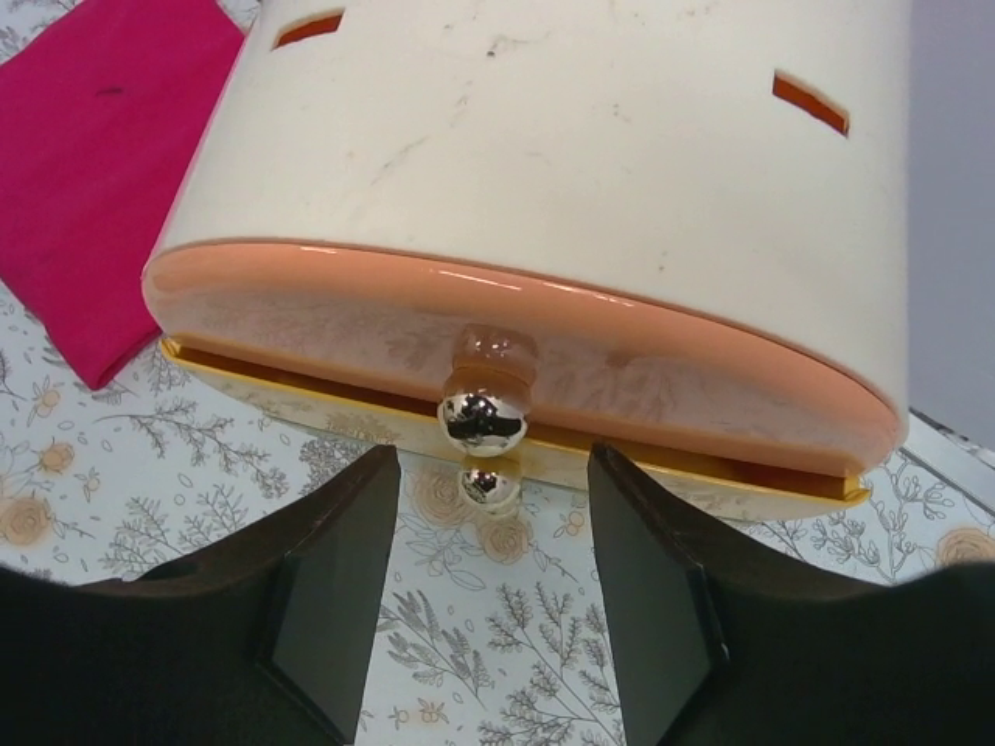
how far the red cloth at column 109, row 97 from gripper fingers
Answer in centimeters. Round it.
42 cm
